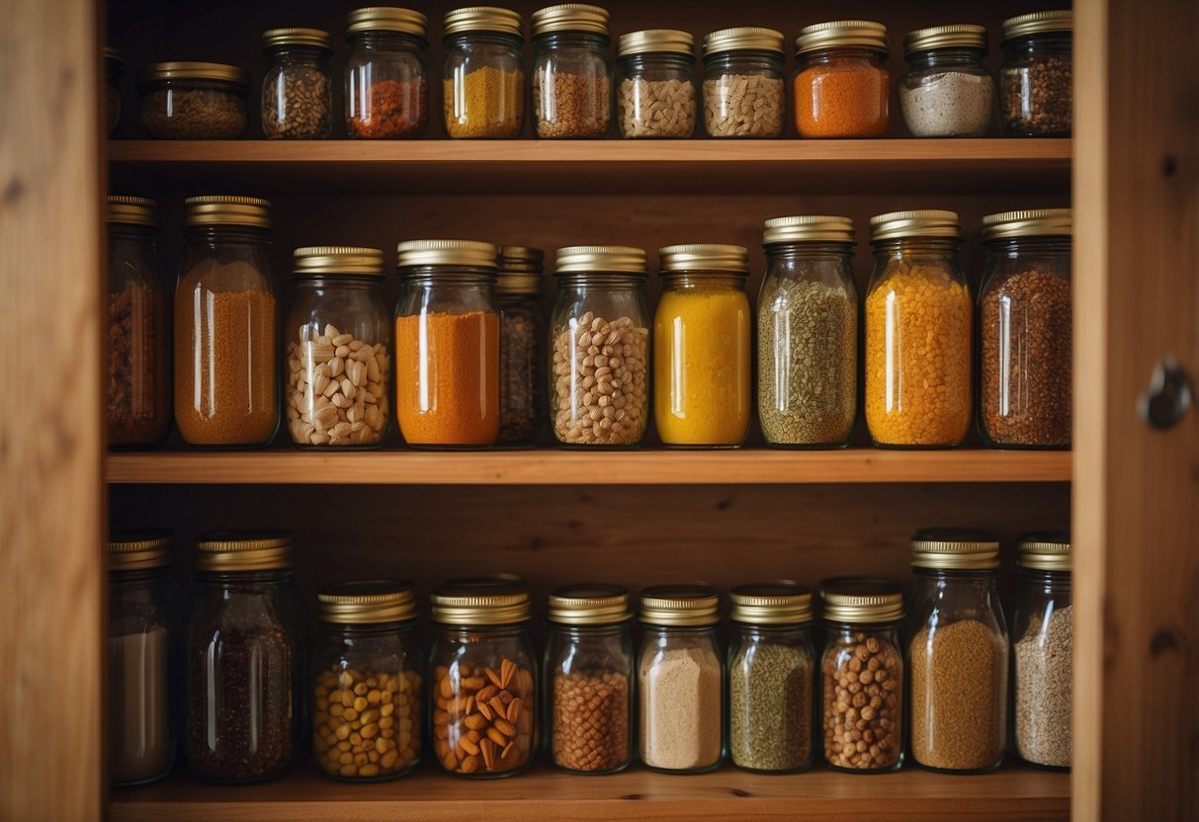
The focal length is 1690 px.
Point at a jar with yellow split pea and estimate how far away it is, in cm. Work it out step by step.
Position in the image: (917, 333)
Edges: (915, 211), (919, 446)
Span in the image = √((919 - 915)² + (446 - 211)²) = 235 px
True span ≈ 15.8 cm
Depth = focal length · true span / span in the image = 1690 · 15.8 / 235 = 113.6 cm
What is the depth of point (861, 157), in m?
1.120
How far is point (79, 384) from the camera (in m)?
1.033
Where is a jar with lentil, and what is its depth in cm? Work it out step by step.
Position in the image: (226, 324)
Edges: (224, 197), (226, 446)
Span in the image = √((226 - 224)² + (446 - 197)²) = 249 px
True span ≈ 16.8 cm
Depth = focal length · true span / span in the image = 1690 · 16.8 / 249 = 114.0 cm
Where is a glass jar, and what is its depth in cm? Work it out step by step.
Position in the image: (140, 658)
Edges: (140, 534), (140, 782)
Span in the image = 782 - 534 = 248 px
True span ≈ 16.7 cm
Depth = focal length · true span / span in the image = 1690 · 16.7 / 248 = 113.8 cm
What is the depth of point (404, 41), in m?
1.163
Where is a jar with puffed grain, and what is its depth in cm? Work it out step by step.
Position in the image: (600, 349)
Edges: (597, 447), (602, 246)
Span in the image = √((602 - 597)² + (447 - 246)²) = 201 px
True span ≈ 13.7 cm
Depth = focal length · true span / span in the image = 1690 · 13.7 / 201 = 115.2 cm
